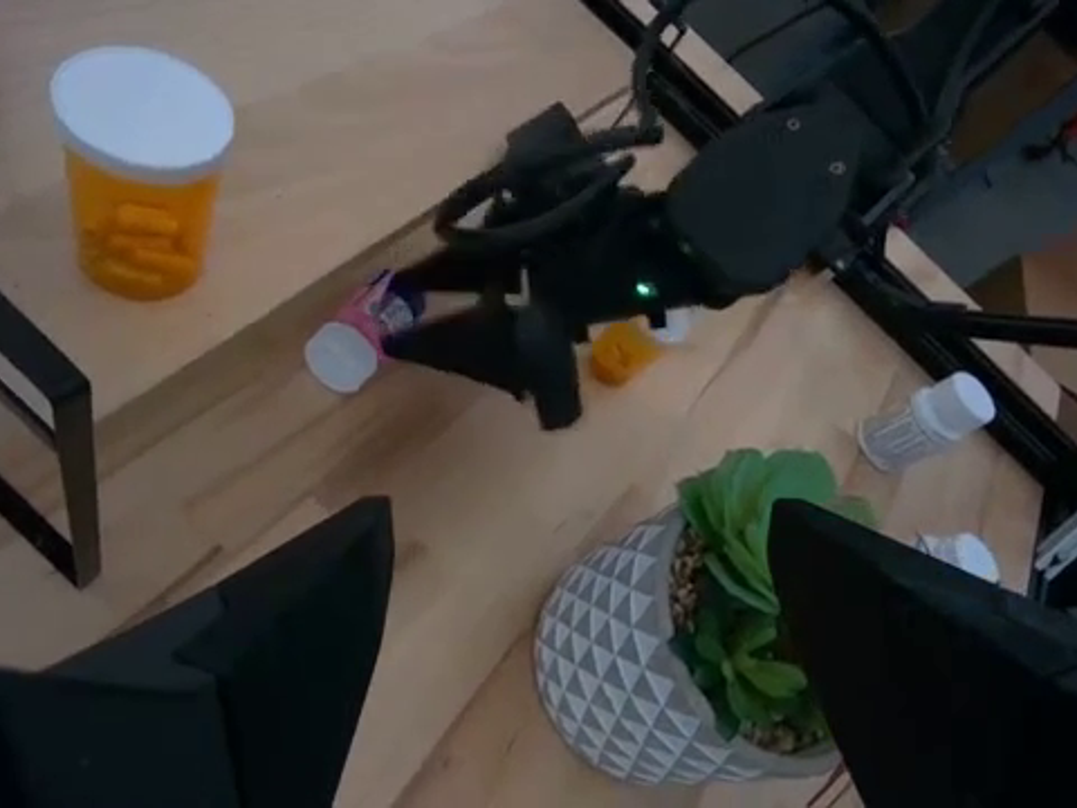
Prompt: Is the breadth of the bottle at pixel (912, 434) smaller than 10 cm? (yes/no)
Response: yes

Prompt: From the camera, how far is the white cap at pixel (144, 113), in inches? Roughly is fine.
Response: Looks like 8 in.

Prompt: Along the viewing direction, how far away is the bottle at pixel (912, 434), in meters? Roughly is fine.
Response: I'd say 0.58 m.

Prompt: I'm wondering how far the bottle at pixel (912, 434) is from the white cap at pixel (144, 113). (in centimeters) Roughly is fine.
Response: Approximately 57 cm.

